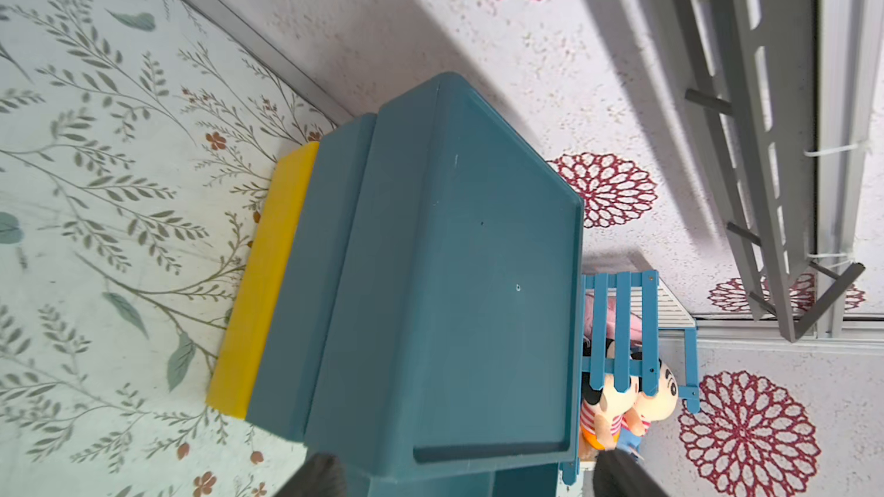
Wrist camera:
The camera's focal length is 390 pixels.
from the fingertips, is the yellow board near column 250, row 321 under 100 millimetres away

no

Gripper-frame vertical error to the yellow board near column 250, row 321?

83 millimetres down

